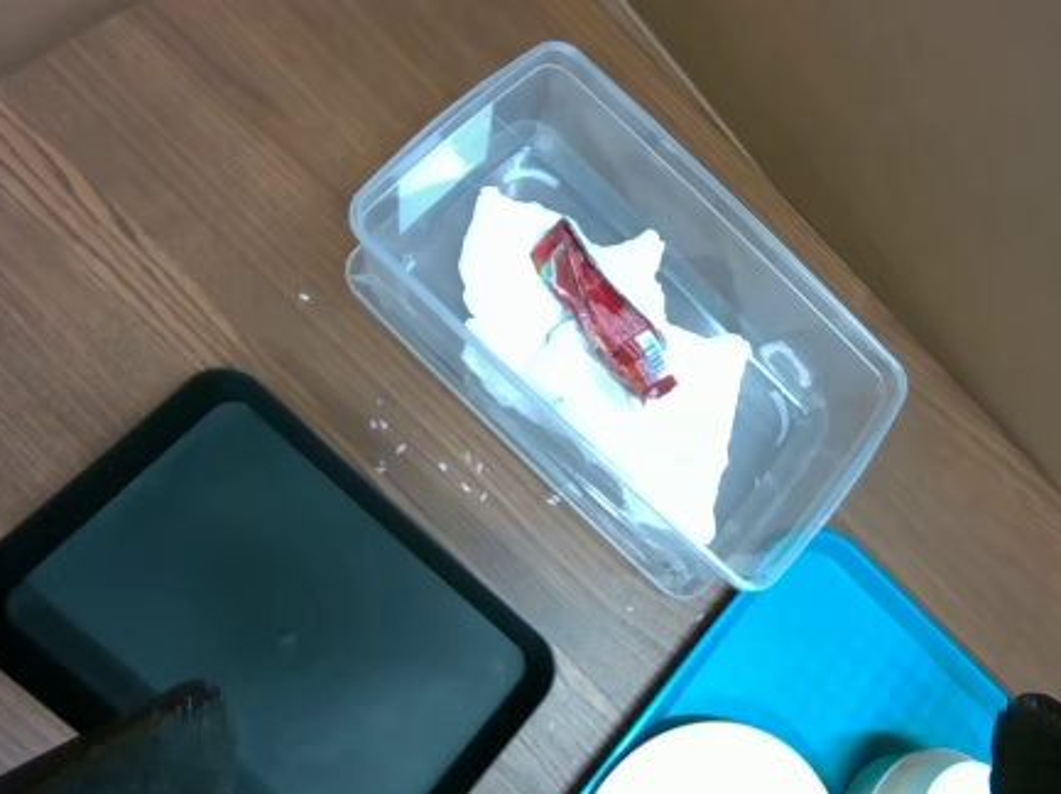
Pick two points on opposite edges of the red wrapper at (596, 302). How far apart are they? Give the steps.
True size ≈ 13.4 cm
Edge pixels: (544, 237), (666, 390)
Size in pixels = √((666 - 544)² + (390 - 237)²) = 196 px
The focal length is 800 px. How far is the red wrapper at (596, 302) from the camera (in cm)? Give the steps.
Distance = focal length · true size / size in pixels = 800 · 13.4 / 196 = 54.7 cm
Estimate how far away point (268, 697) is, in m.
0.450
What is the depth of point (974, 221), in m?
0.538
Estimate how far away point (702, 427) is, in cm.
55.7
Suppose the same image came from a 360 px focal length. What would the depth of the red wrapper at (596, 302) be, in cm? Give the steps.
Distance = focal length · true size / size in pixels = 360 · 13.4 / 196 = 24.6 cm
